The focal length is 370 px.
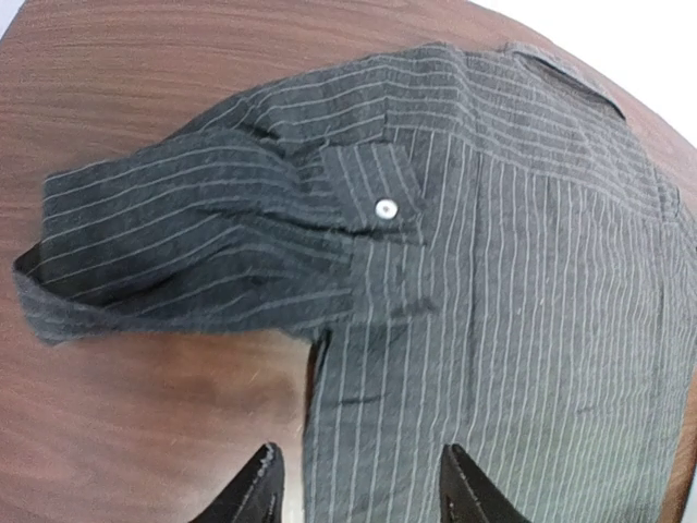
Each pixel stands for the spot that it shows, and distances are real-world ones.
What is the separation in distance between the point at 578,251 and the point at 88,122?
1.220 feet

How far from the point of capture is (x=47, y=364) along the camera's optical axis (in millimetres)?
160

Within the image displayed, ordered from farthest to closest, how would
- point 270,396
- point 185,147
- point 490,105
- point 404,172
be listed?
point 490,105, point 404,172, point 270,396, point 185,147

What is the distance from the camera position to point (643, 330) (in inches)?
11.02

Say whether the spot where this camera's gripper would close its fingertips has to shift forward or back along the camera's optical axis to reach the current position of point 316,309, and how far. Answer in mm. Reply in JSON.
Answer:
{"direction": "forward", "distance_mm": 78}

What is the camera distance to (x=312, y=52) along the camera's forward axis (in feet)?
0.742

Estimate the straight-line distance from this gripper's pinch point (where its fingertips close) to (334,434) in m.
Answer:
0.111

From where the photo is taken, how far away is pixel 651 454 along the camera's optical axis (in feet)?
0.899

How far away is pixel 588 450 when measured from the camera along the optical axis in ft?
0.808

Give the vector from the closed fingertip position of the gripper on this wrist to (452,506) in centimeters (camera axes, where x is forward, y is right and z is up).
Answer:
(-1.5, 2.3, -0.7)

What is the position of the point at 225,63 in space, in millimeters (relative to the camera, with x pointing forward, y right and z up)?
(210, -89, 141)

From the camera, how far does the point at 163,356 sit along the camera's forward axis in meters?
0.181

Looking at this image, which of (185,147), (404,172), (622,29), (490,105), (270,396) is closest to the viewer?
(185,147)

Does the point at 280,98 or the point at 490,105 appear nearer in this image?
the point at 280,98

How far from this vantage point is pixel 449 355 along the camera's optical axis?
8.55 inches

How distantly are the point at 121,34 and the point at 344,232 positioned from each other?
22.8 cm

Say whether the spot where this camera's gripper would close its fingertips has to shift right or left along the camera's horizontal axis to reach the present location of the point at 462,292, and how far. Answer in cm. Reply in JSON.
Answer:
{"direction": "right", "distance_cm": 6.4}

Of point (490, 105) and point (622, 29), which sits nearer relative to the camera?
point (490, 105)

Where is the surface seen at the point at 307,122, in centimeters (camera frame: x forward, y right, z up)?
(21.1, -3.1, 9.2)

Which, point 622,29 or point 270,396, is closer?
point 270,396

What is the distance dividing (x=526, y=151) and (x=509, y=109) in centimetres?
3.6

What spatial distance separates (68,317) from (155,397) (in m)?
0.067

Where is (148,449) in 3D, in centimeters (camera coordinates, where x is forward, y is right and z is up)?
(17.1, -12.1, -10.2)

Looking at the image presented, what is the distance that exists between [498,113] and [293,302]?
8.25 inches

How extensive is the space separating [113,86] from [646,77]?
58.3 cm

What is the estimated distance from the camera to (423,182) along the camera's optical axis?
22.1 centimetres

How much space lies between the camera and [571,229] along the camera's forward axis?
25.8 cm
